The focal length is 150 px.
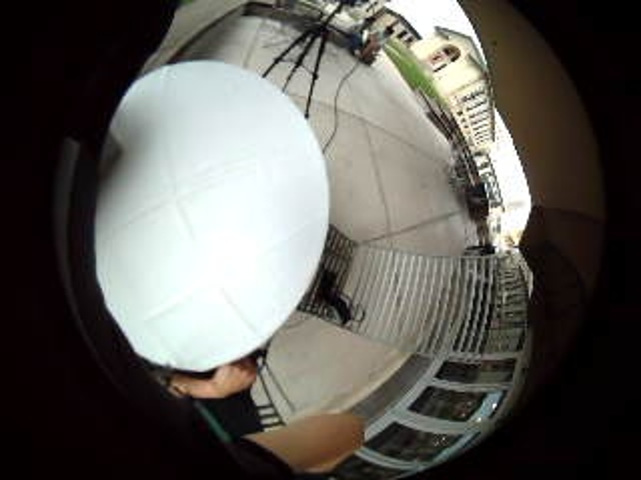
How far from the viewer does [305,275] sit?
12.64 inches

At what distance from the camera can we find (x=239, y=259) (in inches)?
10.26

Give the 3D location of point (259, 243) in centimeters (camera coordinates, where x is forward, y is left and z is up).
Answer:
(28.4, 13.0, -2.4)

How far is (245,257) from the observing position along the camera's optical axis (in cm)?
26.7

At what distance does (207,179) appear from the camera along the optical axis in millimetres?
243

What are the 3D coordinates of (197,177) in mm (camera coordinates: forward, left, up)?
(232, 255, 108)

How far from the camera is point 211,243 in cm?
23.8

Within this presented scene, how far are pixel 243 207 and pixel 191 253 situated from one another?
0.441 feet

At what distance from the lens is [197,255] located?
0.22 metres

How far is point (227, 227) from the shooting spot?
0.842 ft

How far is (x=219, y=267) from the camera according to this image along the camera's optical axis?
0.786ft

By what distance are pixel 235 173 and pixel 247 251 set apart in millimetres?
164

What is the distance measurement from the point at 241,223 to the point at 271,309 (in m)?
0.18

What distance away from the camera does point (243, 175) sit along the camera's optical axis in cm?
28.2

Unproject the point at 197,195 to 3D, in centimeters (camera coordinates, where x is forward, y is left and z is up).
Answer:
(23.0, 24.7, 7.0)
